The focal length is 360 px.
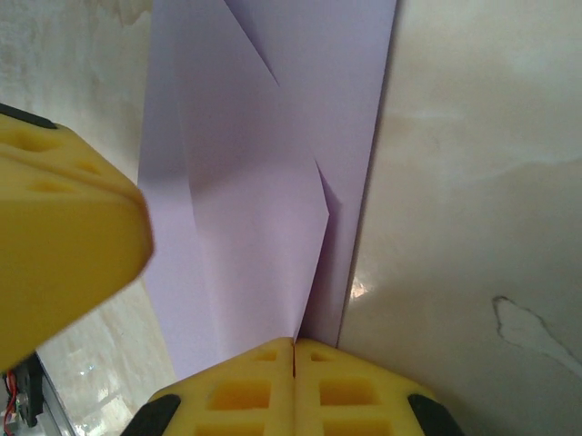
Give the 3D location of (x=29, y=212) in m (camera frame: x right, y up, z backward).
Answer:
(-0.038, 0.001, -0.051)

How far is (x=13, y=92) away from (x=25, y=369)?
238 mm

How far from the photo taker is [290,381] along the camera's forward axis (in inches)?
2.69

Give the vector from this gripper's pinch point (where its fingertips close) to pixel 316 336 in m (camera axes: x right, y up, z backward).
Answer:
(0.006, 0.006, 0.003)

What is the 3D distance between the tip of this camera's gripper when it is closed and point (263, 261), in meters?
0.026

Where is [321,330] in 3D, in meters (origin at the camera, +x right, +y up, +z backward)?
(0.008, -0.027, -0.089)

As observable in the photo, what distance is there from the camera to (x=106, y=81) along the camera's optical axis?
16.0 cm

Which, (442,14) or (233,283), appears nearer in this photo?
(442,14)

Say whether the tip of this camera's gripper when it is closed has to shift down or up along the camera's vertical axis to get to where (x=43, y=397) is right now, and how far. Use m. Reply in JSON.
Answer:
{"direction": "down", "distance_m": 0.125}

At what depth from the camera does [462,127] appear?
6.2cm

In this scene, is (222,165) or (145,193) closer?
(222,165)

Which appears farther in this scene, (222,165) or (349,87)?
(222,165)

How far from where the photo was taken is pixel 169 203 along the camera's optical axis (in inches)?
5.10

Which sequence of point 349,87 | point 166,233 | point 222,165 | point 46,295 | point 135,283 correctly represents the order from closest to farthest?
point 46,295 < point 349,87 < point 222,165 < point 166,233 < point 135,283

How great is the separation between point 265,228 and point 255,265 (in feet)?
0.039

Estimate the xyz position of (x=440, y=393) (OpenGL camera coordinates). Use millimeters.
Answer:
(30, -34, -70)

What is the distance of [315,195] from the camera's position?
3.32 inches

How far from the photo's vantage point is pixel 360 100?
2.97 inches

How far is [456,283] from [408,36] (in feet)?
0.155

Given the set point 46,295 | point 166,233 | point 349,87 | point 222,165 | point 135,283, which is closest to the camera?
point 46,295

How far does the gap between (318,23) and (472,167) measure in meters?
0.047

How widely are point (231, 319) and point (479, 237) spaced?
0.247 ft

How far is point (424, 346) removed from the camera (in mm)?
72

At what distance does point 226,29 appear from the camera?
9.9cm

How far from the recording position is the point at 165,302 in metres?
0.142

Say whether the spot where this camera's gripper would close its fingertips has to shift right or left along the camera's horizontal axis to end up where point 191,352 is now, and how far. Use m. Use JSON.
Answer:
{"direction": "left", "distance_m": 0.037}
